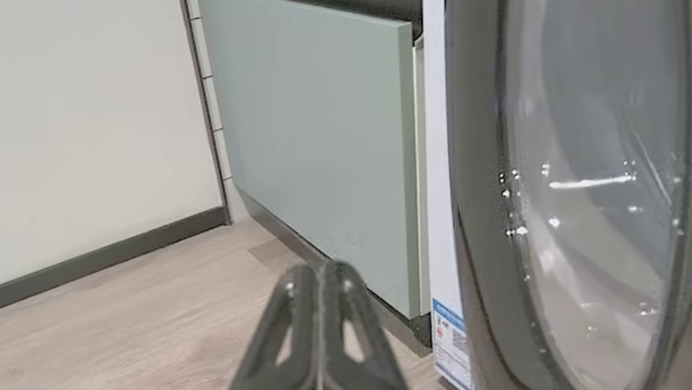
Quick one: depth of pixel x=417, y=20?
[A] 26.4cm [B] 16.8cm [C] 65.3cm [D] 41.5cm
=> [C]
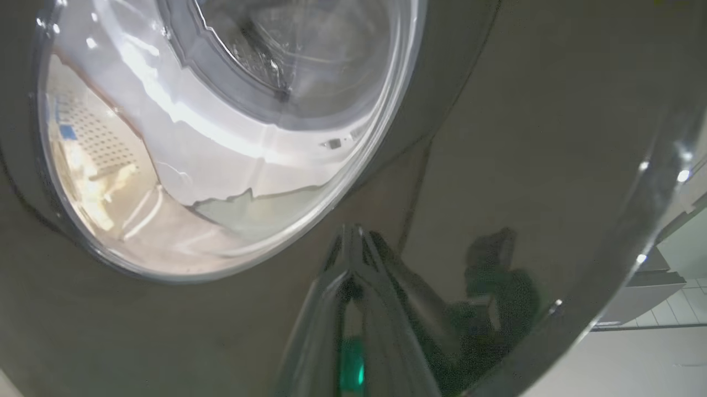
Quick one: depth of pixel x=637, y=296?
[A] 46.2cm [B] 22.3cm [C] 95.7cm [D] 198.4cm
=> [C]
